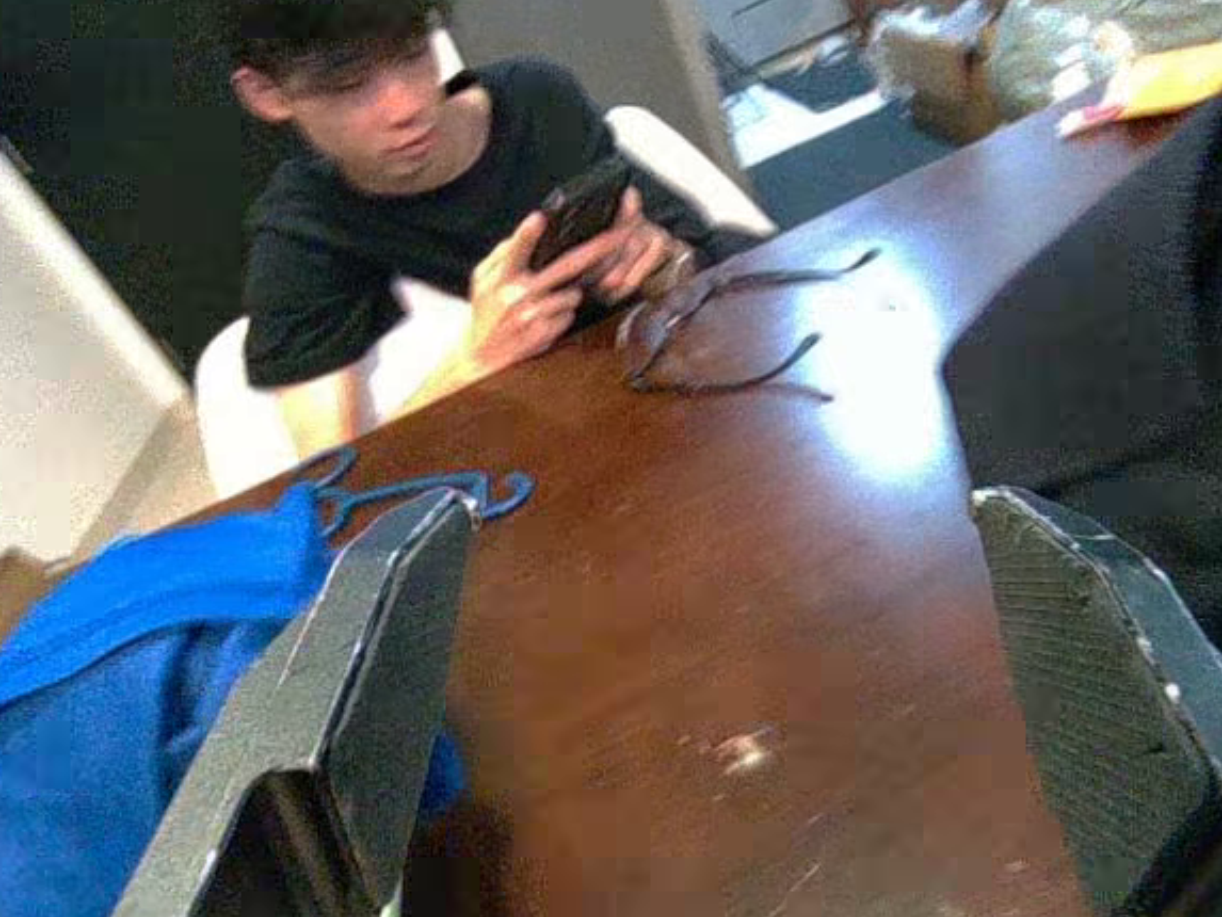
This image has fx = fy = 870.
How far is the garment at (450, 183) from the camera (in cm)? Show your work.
Real size ≈ 38.8 cm
Opposite edges: (246, 306), (590, 101)
Size in the image = √((590 − 246)² + (306 − 101)²) = 400 px
Depth = focal length × real size ÷ size in the image = 870 × 38.8 ÷ 400 = 84.4 cm
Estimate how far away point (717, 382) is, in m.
0.54
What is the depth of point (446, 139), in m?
0.77
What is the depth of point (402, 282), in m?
0.83
